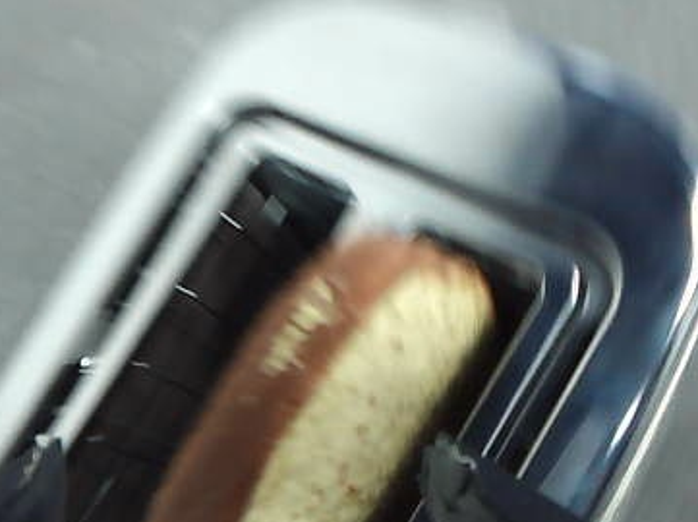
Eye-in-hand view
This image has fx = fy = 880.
To reach the bread, the hand has to go right.
Seen from the wrist camera, the toaster sits off the gripper axis vertically, at 33 mm up.
The sideways correction needed to align the end effector with the toaster is 27 mm right.
Moving straight along its axis, the tool tip reaches the level of the bread after 39 mm.
